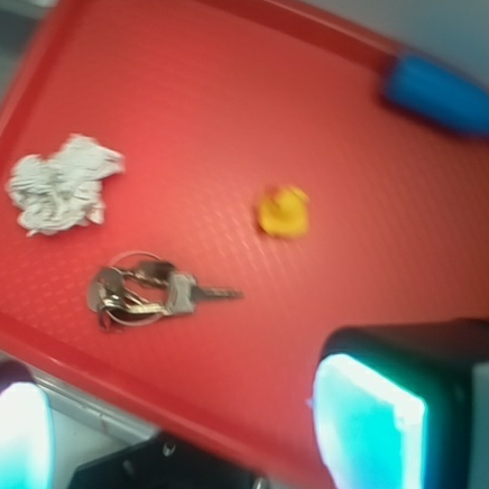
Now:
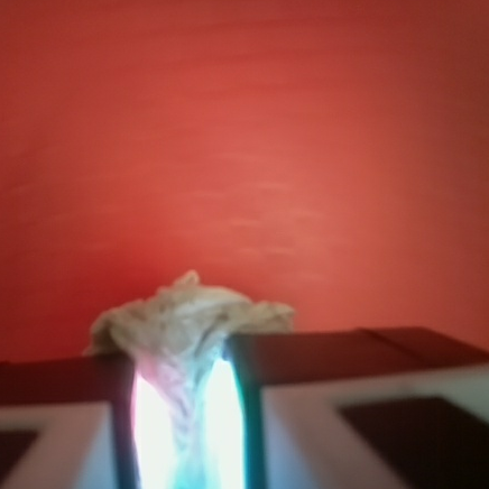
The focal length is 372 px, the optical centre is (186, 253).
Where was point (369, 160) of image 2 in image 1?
[203, 123]
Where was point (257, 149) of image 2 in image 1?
[157, 129]
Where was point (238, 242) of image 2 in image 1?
[157, 164]
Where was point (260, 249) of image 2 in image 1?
[167, 164]
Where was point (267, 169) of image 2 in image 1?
[163, 135]
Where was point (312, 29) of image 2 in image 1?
[169, 82]
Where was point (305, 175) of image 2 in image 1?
[178, 134]
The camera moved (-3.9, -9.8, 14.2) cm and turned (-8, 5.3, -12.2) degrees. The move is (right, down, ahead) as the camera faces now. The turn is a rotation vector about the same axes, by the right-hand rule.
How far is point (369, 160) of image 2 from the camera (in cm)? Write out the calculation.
Match in image 1: (203, 123)
Lens distortion: small
Without the rotation = (203, 123) rotated by (8, -5.3, 12.2) degrees = (203, 66)
Disparity in x = 203 − 369 = -166 px
Pixels from centre = 203 − 186 = 17 px
Depth = (focal length × move right − pixels from centre × move ahead) / disparity = (372 × (-3.9) − 17 × 14.2) / (-166) = (-1450.8 − 241.4) / (-166) = -1692.2 / (-166) = 10.2 cm
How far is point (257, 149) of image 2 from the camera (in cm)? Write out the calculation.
Match in image 1: (157, 129)
Lens distortion: small
Without the rotation = (157, 129) rotated by (8, -5.3, 12.2) degrees = (154, 60)
Disparity in x = 154 − 257 = -103 px
Pixels from centre = 154 − 186 = -32 px
Depth = (focal length × move right − pixels from centre × move ahead) / disparity = (372 × (-3.9) − (-32) × 14.2) / (-103) = (-1450.8 − (-454.4)) / (-103) = -996.4 / (-103) = 9.7 cm
